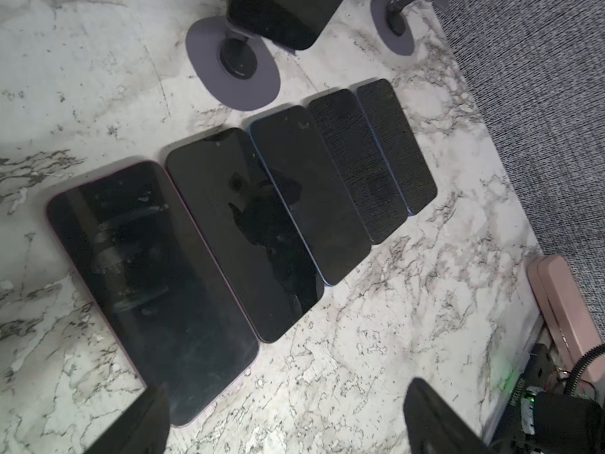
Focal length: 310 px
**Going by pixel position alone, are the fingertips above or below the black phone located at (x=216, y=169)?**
The fingertips appear below the black phone located at (x=216, y=169) in the image.

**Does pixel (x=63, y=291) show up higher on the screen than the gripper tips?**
Yes.

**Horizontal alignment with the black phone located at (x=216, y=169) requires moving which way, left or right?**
The answer is left.

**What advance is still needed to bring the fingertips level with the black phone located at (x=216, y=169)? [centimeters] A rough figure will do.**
Roughly 16cm ahead of the tips.

